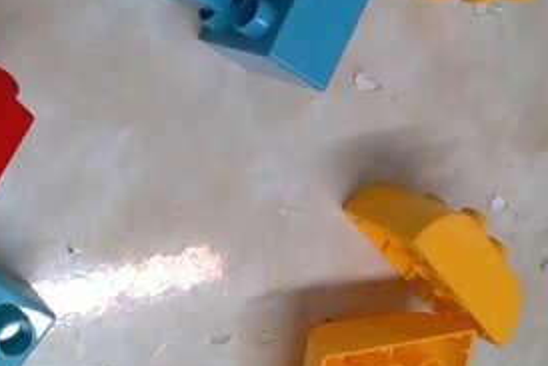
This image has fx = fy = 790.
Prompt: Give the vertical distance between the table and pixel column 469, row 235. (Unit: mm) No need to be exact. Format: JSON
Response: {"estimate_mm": 32}

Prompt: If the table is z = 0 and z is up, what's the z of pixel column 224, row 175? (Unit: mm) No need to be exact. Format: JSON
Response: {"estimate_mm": 0}

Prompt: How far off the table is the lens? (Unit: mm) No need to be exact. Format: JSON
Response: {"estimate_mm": 175}

